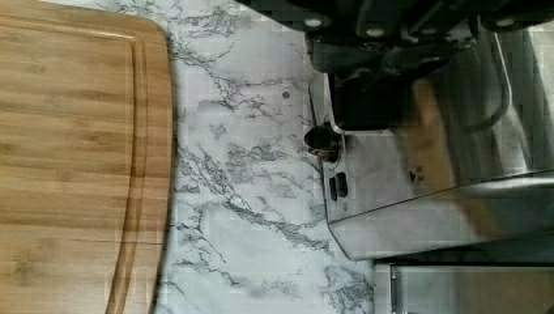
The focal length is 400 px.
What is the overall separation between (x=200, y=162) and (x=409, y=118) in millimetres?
173

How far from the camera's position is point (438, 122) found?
0.560ft

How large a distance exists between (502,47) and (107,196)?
24.0 centimetres

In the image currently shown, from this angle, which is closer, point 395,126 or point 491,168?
point 491,168

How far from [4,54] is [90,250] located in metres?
0.149

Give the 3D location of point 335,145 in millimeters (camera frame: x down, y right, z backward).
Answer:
(-5, 33, -260)

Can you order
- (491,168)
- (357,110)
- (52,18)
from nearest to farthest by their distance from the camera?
(491,168), (357,110), (52,18)

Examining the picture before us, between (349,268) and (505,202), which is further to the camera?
(349,268)

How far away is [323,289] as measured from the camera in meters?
0.298

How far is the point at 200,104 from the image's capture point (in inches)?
12.47

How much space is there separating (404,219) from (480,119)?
6.1cm

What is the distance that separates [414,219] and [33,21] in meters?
0.288

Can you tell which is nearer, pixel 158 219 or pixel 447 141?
pixel 447 141

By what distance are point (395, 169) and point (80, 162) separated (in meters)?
0.204

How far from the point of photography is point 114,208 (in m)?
0.267

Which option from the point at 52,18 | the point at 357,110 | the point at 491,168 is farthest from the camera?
the point at 52,18

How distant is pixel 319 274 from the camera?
0.301m

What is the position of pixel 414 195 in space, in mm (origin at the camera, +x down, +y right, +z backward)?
(19, 59, -182)

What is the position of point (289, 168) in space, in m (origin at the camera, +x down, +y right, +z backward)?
(0.012, 0.005, -0.318)

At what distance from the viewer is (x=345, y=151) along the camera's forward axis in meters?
0.252

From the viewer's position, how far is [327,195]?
28.2 cm

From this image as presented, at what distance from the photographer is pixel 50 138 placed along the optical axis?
0.270m

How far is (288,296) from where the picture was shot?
0.292 metres
